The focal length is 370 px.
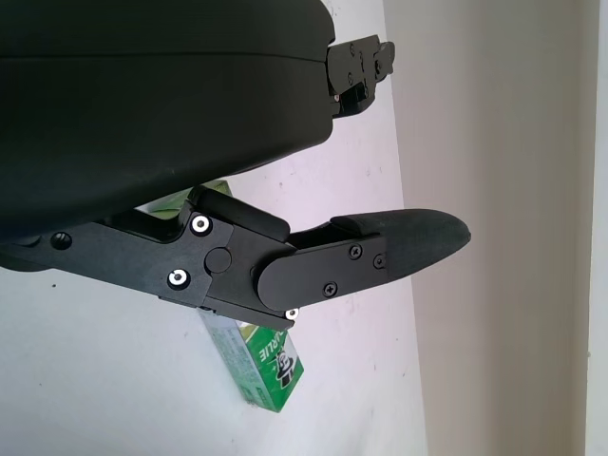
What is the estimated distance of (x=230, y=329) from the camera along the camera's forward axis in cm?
11.0

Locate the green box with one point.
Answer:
[263, 359]

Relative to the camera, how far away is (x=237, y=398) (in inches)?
5.15

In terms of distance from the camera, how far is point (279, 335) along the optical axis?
4.76 inches
